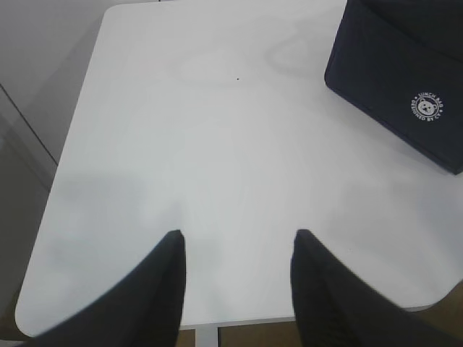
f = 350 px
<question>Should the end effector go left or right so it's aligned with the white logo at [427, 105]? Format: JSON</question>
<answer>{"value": "right"}</answer>
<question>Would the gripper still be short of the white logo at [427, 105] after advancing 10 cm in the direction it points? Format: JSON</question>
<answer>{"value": true}</answer>
